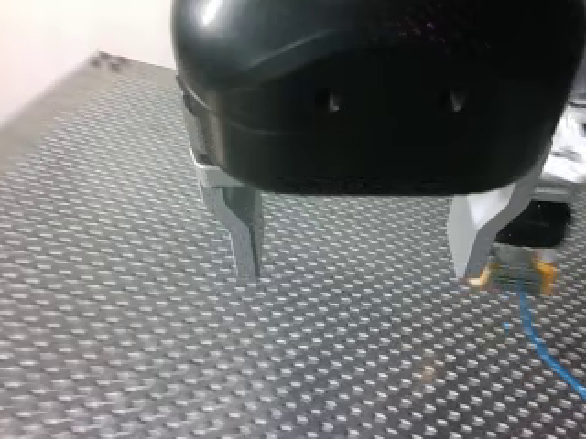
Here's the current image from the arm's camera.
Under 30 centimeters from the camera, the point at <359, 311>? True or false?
False.
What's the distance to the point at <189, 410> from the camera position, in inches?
The camera is 16.2 inches from the point at <189, 410>.
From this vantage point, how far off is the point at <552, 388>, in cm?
Maybe 47.7 centimeters.
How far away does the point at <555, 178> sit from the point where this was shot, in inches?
Approximately 13.1 inches.
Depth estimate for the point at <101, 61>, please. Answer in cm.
86.4 centimeters or so.
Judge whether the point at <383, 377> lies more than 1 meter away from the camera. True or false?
False.
